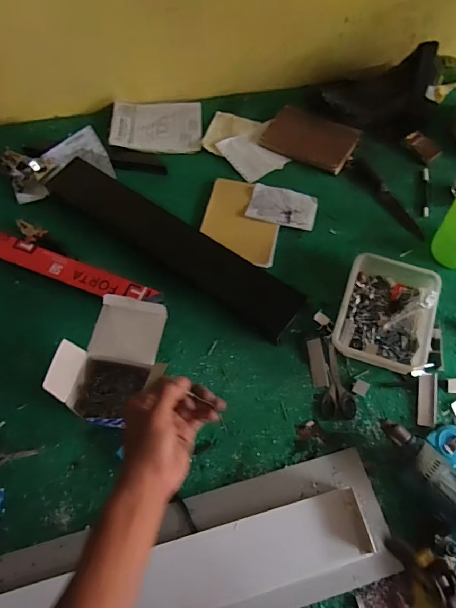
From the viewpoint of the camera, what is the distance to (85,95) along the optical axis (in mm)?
1147

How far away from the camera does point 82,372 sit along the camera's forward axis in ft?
2.37

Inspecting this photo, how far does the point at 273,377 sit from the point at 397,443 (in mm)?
242

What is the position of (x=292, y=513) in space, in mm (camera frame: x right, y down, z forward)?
(98, 317, 601)

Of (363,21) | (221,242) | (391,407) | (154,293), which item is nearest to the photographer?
(391,407)

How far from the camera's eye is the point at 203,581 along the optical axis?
550mm

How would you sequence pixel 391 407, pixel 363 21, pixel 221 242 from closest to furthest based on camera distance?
1. pixel 391 407
2. pixel 221 242
3. pixel 363 21

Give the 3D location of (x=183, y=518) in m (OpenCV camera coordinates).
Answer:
(-0.072, 0.347, 0.650)

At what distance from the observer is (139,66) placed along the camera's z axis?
114.8 cm

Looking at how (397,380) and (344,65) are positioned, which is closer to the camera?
(397,380)

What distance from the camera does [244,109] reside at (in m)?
1.17

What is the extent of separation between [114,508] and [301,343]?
50.4 cm

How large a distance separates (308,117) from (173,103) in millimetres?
360

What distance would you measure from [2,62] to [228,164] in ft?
1.93

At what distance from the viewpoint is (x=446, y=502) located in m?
0.60

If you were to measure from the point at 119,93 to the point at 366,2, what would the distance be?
2.068ft

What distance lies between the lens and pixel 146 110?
113.9cm

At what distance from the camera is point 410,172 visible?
1017mm

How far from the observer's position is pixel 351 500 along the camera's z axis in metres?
0.60

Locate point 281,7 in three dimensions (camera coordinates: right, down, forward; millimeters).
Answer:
(132, -706, 1086)

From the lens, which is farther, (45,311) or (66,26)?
(66,26)

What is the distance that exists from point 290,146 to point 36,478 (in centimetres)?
88.9

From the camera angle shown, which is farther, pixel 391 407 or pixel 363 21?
pixel 363 21
